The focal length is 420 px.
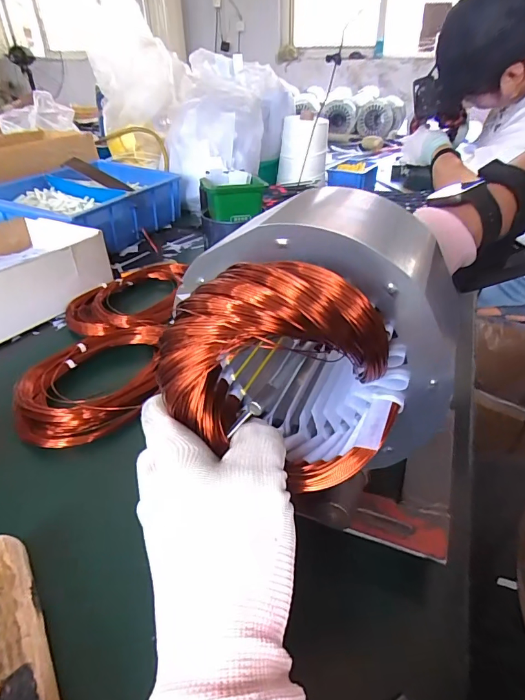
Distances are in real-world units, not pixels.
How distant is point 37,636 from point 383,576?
204 mm

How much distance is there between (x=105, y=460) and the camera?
34.9 cm

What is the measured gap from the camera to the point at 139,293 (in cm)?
59.1

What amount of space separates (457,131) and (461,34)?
0.32 metres

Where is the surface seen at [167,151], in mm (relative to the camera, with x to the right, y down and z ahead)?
(-209, -436, 932)

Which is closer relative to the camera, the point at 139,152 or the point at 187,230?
the point at 187,230

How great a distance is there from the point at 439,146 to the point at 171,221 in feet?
2.28

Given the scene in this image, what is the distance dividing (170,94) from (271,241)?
103.4cm

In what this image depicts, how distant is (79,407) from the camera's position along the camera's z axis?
358 millimetres

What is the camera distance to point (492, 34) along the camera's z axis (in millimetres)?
791

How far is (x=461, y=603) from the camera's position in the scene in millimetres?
250

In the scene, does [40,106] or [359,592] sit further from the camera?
[40,106]

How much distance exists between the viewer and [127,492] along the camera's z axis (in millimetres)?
330

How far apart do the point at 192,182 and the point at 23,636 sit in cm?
80.4

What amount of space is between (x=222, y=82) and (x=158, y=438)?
866 mm

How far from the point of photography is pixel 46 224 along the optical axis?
0.60m

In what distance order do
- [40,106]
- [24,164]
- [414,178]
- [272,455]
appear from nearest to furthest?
1. [272,455]
2. [24,164]
3. [414,178]
4. [40,106]

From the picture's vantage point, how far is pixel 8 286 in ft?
1.54

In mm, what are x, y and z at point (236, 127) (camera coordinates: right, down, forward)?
(-51, -437, 829)

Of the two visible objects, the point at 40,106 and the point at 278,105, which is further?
the point at 40,106

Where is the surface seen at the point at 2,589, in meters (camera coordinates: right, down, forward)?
(-0.138, 0.128, 0.226)

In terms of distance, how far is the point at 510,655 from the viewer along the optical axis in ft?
1.08

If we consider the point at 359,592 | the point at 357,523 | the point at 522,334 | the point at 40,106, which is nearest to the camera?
the point at 357,523
